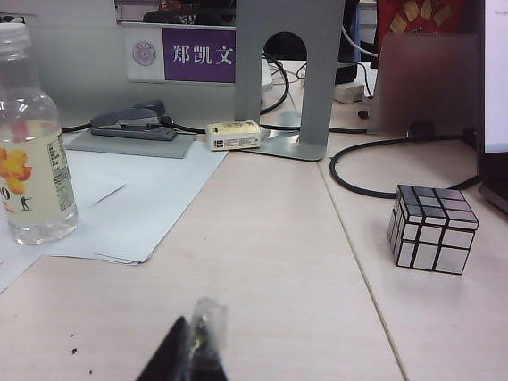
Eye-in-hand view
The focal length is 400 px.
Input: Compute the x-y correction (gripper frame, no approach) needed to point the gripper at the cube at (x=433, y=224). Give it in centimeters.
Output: To center the cube at (x=433, y=224) on the tool axis, the gripper moves 18.2 cm right and 14.6 cm down.
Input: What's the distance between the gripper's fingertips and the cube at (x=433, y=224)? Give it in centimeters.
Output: That's about 31.8 cm.
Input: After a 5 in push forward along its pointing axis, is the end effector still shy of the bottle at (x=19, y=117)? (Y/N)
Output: Y.
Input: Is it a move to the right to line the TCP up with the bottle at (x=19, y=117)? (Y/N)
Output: N.
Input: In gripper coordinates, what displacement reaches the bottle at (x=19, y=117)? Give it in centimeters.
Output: It's 17.5 cm left, 6.6 cm down and 25.4 cm forward.
